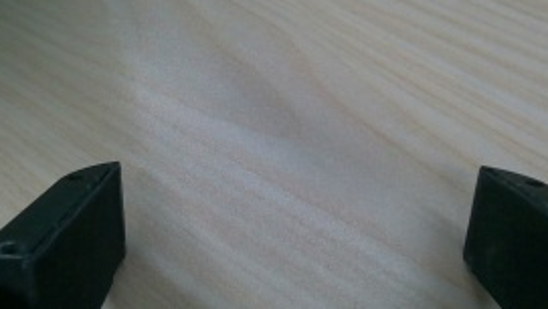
| the surface at (45, 89) z-depth | 123 millimetres. |
| the surface at (5, 158) depth from viewpoint | 112 millimetres. |
| the surface at (379, 79) distance to camera | 130 millimetres. |
| distance from the surface at (207, 305) to the surface at (379, 79) | 79 millimetres. |
| the surface at (290, 281) vs the surface at (300, 81) farther | The surface at (300, 81). |
| the surface at (13, 142) observed depth | 114 millimetres. |
